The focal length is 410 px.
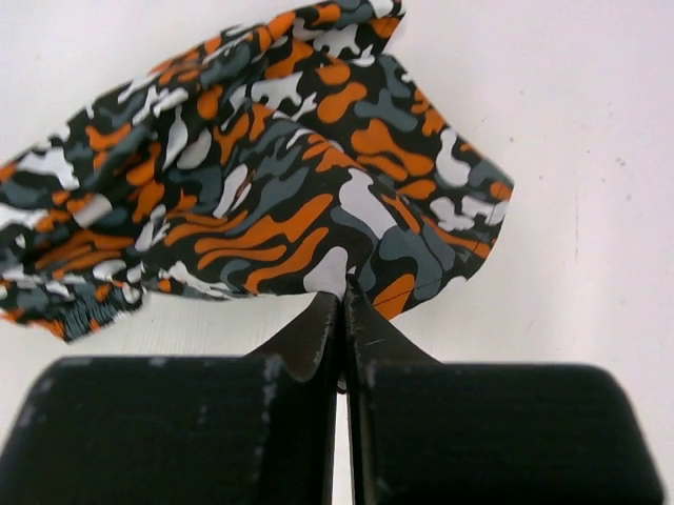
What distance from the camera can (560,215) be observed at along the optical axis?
1.047 feet

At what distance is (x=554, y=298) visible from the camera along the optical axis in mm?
310

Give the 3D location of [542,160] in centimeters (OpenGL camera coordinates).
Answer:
(16.0, 7.6, -32.6)

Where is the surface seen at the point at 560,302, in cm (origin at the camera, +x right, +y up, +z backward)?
(16.5, -3.6, -30.9)

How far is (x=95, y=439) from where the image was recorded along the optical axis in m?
0.038

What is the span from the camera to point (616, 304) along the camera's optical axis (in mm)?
309

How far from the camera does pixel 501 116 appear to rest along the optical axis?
33.2 cm

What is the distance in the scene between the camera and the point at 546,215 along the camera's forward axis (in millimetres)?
319

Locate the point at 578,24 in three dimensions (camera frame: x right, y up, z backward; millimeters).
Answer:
(201, 196, -346)

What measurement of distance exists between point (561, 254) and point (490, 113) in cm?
12.6

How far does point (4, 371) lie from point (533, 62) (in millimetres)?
483

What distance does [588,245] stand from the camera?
12.42 inches

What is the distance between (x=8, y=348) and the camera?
0.306m

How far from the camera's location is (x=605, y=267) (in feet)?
1.026
